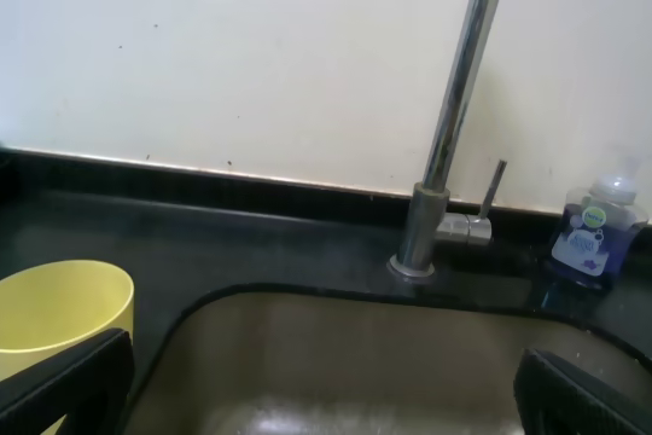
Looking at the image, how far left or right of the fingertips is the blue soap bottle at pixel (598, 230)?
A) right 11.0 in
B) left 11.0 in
A
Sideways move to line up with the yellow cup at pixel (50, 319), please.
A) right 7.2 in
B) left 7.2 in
B
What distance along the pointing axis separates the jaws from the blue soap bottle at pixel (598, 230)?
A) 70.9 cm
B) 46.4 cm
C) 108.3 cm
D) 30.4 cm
D
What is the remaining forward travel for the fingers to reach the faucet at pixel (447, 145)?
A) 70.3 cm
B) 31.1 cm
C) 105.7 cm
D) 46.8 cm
B
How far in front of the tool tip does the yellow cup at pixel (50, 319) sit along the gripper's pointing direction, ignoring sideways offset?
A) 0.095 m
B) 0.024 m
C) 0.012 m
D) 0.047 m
A
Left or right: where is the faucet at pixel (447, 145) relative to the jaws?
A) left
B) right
B
